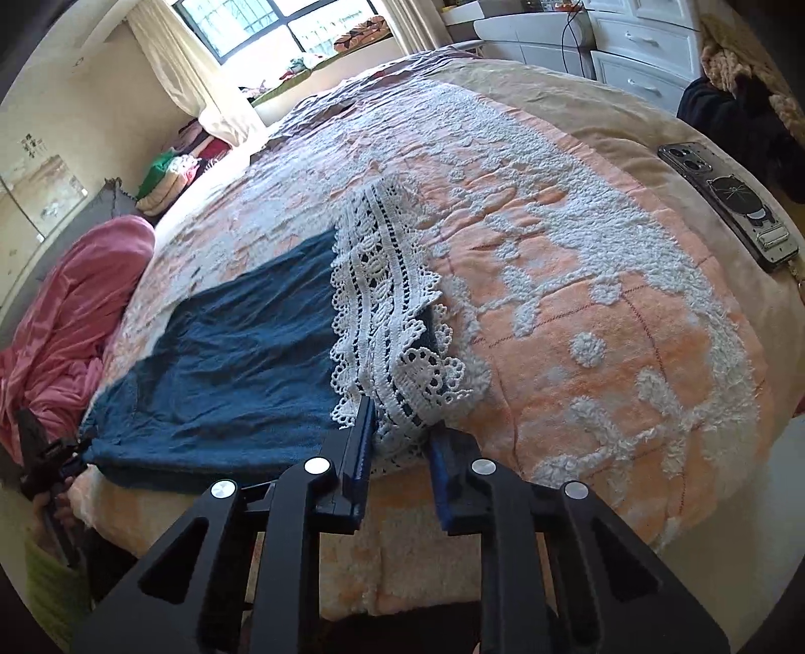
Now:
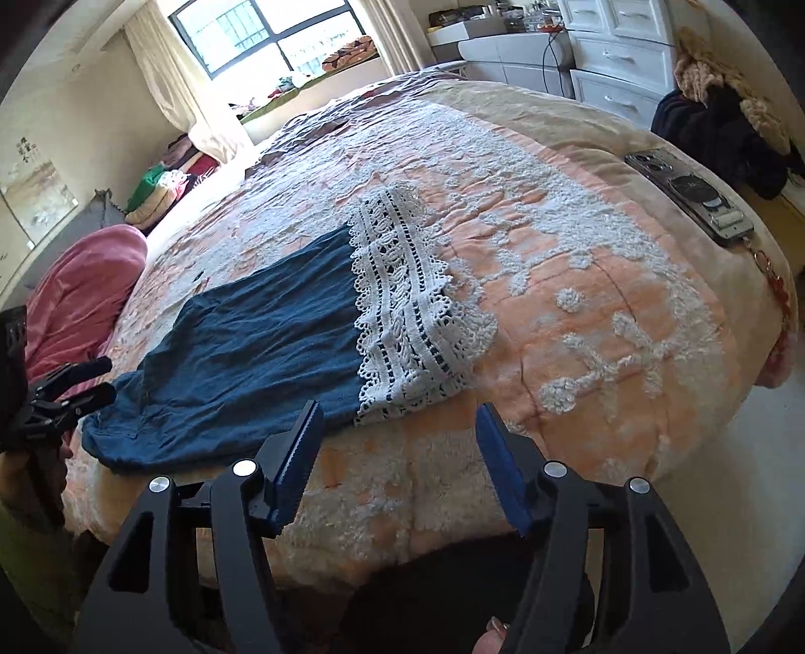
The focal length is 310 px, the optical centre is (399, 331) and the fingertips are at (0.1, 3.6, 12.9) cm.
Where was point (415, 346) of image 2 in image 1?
[380, 392]
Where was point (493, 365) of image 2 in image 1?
[480, 429]
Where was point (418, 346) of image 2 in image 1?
[384, 391]
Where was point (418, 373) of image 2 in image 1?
[389, 428]
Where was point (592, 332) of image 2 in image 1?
[610, 396]
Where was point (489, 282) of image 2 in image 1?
[489, 313]
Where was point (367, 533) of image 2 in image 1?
[334, 587]
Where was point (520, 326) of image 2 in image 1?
[520, 382]
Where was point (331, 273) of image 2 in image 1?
[311, 283]
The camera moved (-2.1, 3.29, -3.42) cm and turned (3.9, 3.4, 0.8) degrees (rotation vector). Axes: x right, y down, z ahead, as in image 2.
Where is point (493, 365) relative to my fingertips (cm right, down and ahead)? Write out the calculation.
Match in image 1: (480, 429)
Lens distortion: small
With the camera's turn undone = (480, 429) rotated by (-3.9, -3.4, -0.8) degrees = (464, 450)
Parallax in y = 450 - 365 = 85 px
Pixels from centre = 450 - 331 = 119 px
Depth = (focal length * move down - pixels from centre * move ahead) / parallax = (310 * 3.29 - 119 * (-3.42)) / 85 = (1019.9 - (-406.98)) / 85 = 1426.88 / 85 = 16.8 cm
Right of the camera: about 5.3 cm
Down from the camera: about 1.9 cm
Offset = (right, down, depth) - fingertips = (5.3, 1.9, 16.8) - (0.1, 3.6, 12.9) = (5.2, -1.7, 3.9) cm
Between the fingers? no
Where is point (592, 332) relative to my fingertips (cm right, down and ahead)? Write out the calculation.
Match in image 1: (610, 396)
Lens distortion: too large to triangulate
Estimated depth: about 14.6 cm
Right of the camera: about 10.5 cm
Down from the camera: about 0.1 cm
Offset = (right, down, depth) - fingertips = (10.5, 0.1, 14.6) - (0.1, 3.6, 12.9) = (10.4, -3.5, 1.7) cm
Between the fingers? no
